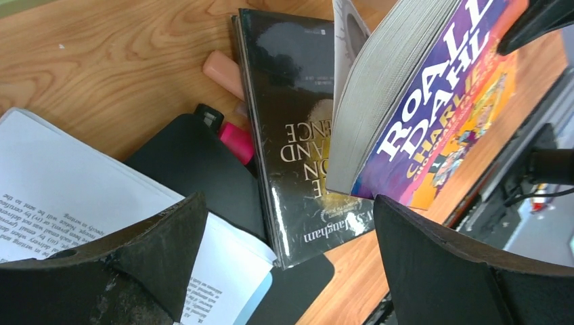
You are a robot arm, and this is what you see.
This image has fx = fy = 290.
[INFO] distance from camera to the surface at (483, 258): 7 centimetres
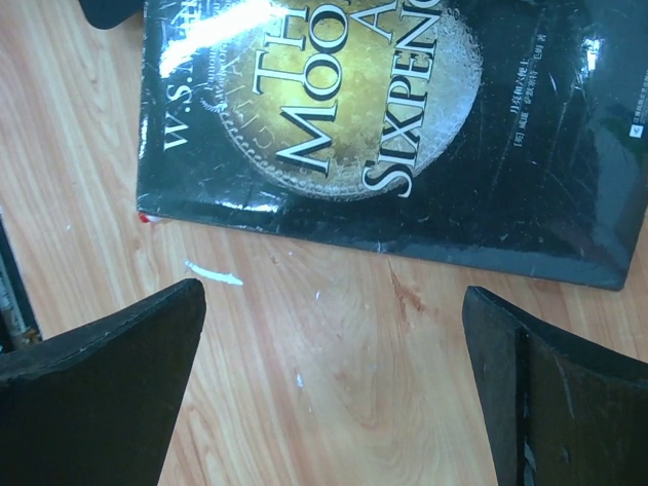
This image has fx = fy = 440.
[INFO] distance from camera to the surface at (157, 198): 20 centimetres
